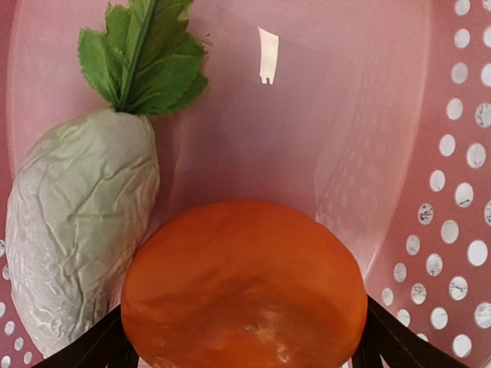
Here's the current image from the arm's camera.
Q1. After a horizontal flip of the picture, which one should I tell a viewer is the rightmost, the green leaf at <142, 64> or the orange at <242, 284>?
A1. the green leaf

Q2. Which way would you flick the orange at <242, 284>, right or left from the camera's view, to shrink its gap to the green leaf?
A2. left

Q3. Taking the top-left corner as the origin, which would have the minimum y pixel coordinate, the green leaf or the orange at <242, 284>?
A3. the green leaf

